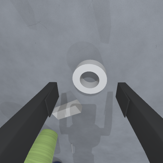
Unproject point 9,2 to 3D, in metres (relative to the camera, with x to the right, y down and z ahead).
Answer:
(-0.095, -0.105, 0.135)

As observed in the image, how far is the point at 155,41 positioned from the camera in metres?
0.126

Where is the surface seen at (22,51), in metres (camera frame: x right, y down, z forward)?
(-0.099, -0.051, 0.170)

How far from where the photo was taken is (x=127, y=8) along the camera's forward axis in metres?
0.114

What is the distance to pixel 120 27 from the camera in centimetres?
12.6

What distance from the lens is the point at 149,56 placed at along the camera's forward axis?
0.137 meters

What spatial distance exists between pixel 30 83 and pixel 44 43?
0.305ft

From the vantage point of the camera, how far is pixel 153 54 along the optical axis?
5.32 inches

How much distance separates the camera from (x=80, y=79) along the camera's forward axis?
0.540ft

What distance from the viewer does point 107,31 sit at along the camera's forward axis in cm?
13.1

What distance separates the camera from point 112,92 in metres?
0.183

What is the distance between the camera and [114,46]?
139mm

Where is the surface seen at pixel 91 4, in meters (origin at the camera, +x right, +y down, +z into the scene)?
(0.013, -0.096, 0.119)

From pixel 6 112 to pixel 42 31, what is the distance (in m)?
0.251

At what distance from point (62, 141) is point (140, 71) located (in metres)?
0.315

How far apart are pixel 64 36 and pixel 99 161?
43.6 cm
